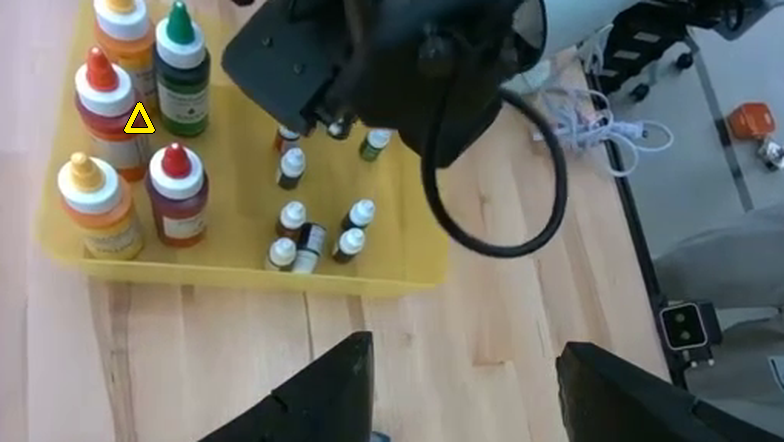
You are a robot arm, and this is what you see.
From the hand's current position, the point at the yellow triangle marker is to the left.
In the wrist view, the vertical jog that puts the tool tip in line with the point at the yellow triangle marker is 1.6 inches up.
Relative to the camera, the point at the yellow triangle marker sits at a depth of 11.8 inches.
